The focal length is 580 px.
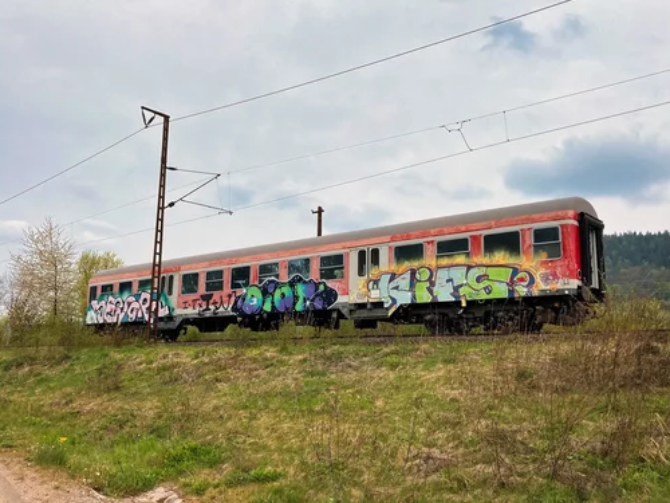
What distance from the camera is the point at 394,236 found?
16.2 m

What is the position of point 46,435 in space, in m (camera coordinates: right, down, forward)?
(-4.56, 2.90, 9.17)

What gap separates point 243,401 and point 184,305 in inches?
542

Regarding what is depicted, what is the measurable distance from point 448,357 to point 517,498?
4.73 m

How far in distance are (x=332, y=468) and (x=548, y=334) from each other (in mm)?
4841

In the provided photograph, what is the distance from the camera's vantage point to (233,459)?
670 cm

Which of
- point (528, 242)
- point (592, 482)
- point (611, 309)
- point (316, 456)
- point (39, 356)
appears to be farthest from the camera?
point (39, 356)

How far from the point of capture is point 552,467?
506 cm

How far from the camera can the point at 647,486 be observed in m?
4.64

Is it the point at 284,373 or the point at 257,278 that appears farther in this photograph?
the point at 257,278

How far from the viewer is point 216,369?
11921 millimetres

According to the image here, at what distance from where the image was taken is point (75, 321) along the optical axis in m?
20.0

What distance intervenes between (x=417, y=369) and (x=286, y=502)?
166 inches

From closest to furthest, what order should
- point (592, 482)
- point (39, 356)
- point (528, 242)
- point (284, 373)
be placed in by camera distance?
point (592, 482) → point (284, 373) → point (528, 242) → point (39, 356)

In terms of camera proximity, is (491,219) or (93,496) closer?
(93,496)

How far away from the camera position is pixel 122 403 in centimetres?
1072

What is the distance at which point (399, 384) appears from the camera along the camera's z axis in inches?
334

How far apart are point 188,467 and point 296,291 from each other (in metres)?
11.8

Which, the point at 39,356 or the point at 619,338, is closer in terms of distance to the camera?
the point at 619,338

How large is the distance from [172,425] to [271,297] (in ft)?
35.1

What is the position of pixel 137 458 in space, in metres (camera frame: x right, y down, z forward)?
(-2.45, 2.56, 7.19)

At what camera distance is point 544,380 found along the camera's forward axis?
6988 millimetres

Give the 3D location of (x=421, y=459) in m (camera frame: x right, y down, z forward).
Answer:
(0.86, 2.07, 5.73)
